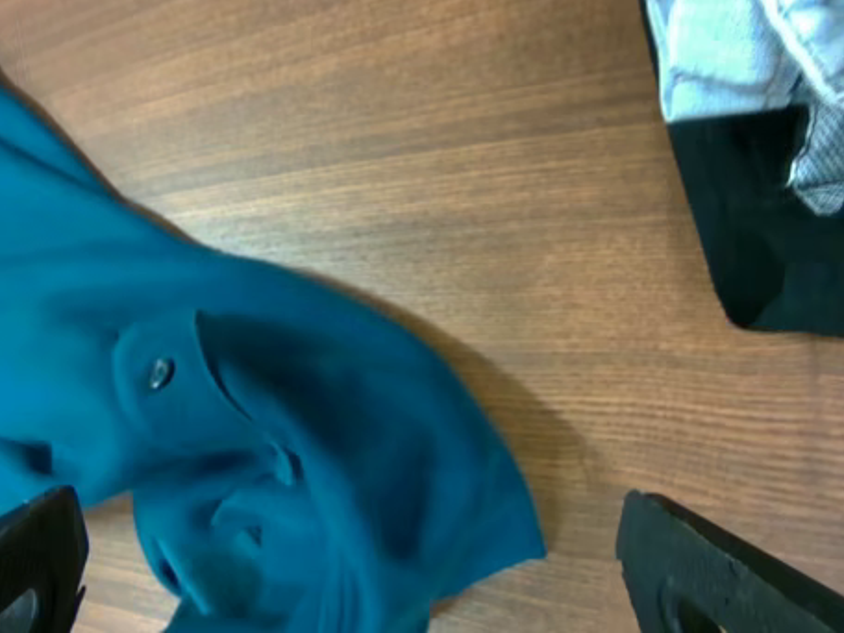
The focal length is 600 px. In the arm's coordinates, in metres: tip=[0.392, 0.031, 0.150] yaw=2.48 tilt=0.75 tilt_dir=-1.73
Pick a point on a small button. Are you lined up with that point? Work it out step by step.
Small button: at (161, 365)
Going straight down, the gripper lands at: (520, 469)
Error right in the image ≈ -0.105 m
Error up in the image ≈ 0.034 m
Image right, in the arm's axes = (cos(yaw), sin(yaw)) = (cos(2.48), sin(2.48)) = (-0.789, 0.614)
Image up, in the arm's axes = (-sin(yaw), cos(yaw)) = (-0.614, -0.789)
Move = error right × image right + error up × image up = -0.105 × (-0.789, 0.614) + 0.034 × (-0.614, -0.789) = (0.062, -0.091) m
New position = tip + move = (0.392, 0.031) + (0.062, -0.091) = (0.454, -0.060) m
Length of the move = √(0.062² + (-0.091)²) = 0.110 m
Lined up (within 0.02 m)? 0.110 ≥ 0.02, so no
